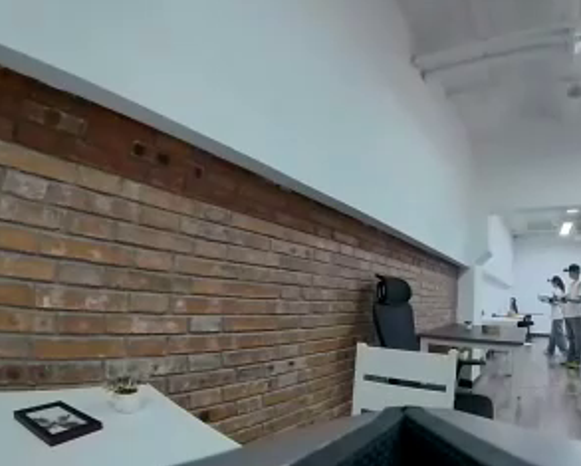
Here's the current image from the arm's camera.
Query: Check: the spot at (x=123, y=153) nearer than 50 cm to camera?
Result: no
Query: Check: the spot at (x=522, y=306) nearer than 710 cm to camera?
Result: yes
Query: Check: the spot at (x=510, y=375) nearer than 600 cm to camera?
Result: yes
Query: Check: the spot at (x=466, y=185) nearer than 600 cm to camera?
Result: yes
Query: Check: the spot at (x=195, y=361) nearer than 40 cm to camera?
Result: no
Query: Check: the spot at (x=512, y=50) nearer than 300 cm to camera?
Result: yes
